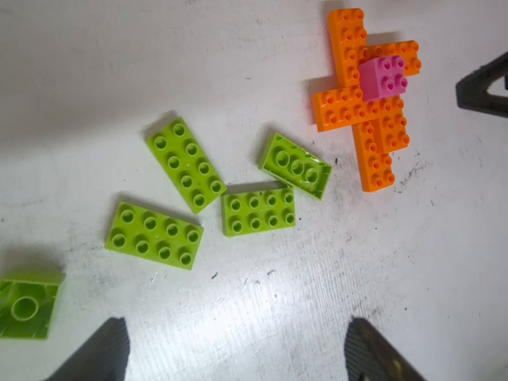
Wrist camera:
Moving the center of a region of interest from the green bricks over to the small square green brick at x=24, y=306, is the horizontal move to the left or right?
left
From the camera's view, to catch the green bricks before it topples sideways into the small square green brick at x=24, y=306, put the support on its right or left side?
left
